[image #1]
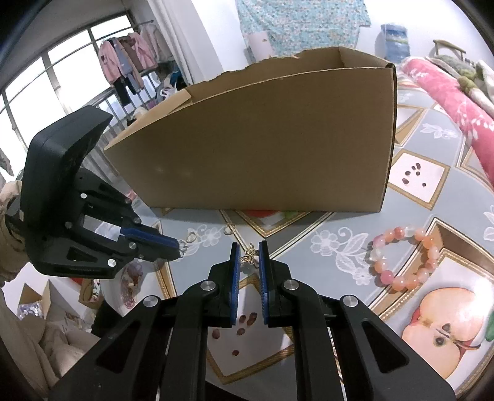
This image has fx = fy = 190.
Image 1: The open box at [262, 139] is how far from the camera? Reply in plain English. Depth: 11.4 centimeters.
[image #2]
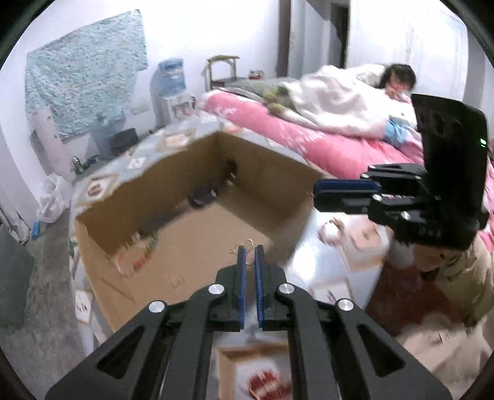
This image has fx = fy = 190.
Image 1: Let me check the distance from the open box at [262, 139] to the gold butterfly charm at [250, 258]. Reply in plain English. 9.3 centimeters or so.
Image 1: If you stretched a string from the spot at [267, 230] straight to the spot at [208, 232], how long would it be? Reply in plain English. They're about 6.2 centimeters apart.
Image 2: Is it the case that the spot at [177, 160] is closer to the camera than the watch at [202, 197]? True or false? True
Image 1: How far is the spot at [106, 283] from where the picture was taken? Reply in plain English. 19.3 centimeters.
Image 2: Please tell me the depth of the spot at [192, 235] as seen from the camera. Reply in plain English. Its depth is about 29.3 centimeters.
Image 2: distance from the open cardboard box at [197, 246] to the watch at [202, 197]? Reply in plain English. roughly 9.3 centimeters
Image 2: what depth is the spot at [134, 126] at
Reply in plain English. It's about 150.1 centimeters away.
